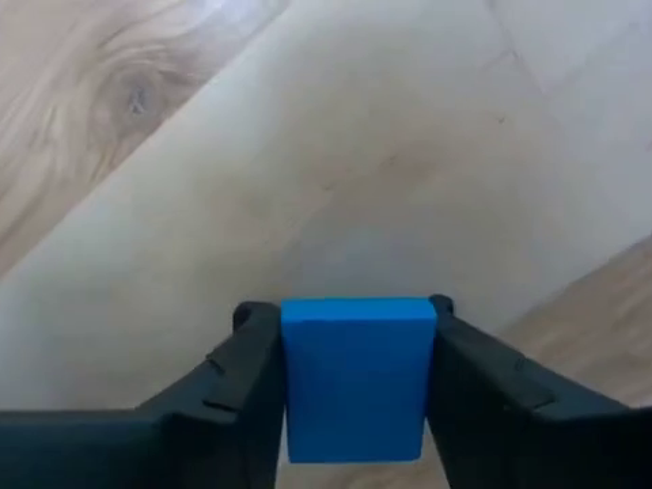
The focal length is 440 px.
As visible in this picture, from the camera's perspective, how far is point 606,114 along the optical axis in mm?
84

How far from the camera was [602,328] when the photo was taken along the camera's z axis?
106 mm

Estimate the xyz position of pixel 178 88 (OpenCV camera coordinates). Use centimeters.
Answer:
(-2.7, -2.8, 7.8)

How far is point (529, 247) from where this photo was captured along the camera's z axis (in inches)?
3.76

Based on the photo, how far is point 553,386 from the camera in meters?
0.07

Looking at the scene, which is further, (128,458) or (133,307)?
(133,307)

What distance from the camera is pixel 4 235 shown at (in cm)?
8.8

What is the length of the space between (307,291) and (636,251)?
7.2 cm

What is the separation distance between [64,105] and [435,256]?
78 mm

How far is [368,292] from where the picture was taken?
98 mm

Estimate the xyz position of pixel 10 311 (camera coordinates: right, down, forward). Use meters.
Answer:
(-0.071, 0.015, 0.095)

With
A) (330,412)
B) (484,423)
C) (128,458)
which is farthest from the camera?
(330,412)

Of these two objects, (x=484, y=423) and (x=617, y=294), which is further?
(x=617, y=294)

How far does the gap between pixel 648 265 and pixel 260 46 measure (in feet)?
0.31

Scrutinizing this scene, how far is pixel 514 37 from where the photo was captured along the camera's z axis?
0.255ft

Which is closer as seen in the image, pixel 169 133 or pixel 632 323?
pixel 169 133

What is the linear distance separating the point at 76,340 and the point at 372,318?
69mm

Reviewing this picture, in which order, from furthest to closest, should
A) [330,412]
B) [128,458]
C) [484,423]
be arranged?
[330,412] > [484,423] > [128,458]

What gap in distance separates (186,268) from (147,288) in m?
0.01

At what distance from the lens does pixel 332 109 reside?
8.1 centimetres

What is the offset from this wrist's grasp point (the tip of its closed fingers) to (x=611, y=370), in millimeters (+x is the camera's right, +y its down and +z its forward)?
(66, 11, 2)

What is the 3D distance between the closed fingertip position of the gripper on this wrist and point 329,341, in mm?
24

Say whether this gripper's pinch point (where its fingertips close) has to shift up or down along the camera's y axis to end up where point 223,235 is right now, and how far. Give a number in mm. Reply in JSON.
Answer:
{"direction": "up", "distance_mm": 22}

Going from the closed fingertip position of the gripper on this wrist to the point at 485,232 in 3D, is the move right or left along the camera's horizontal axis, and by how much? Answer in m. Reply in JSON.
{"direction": "right", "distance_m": 0.028}

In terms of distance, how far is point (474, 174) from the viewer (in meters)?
0.09

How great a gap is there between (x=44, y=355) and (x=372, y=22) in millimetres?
102

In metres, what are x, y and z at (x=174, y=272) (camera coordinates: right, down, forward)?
(-0.033, 0.006, 0.093)
